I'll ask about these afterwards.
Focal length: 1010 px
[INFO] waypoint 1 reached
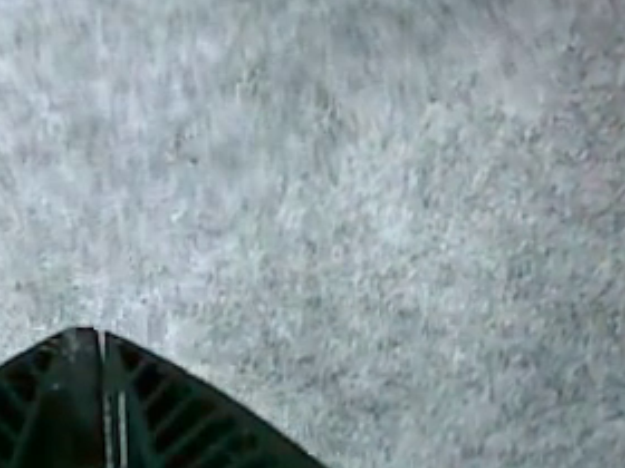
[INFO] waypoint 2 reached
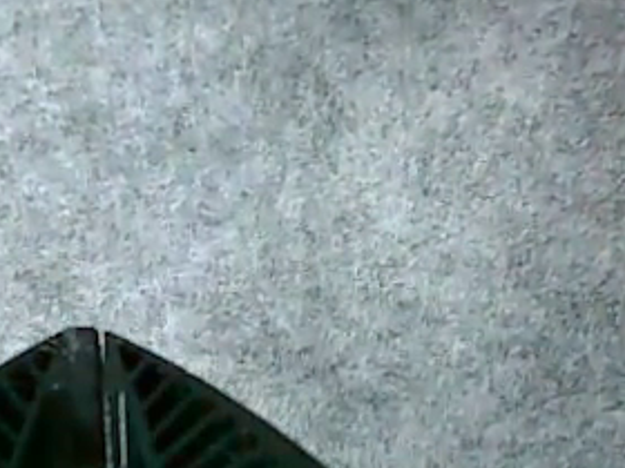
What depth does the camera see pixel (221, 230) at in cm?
19.1 centimeters, roughly.

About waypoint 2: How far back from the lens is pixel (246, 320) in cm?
Approximately 19.8 centimeters.

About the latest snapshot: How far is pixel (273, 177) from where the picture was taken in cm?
I'd estimate 18.9 centimeters.

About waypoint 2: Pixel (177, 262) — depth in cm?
The camera is 19.2 centimeters from pixel (177, 262).

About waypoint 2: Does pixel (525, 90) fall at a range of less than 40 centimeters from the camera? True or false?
true

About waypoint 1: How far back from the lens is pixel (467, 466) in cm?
About 21.5 centimeters.

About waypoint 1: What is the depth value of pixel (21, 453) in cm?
Its depth is about 10.6 centimeters.

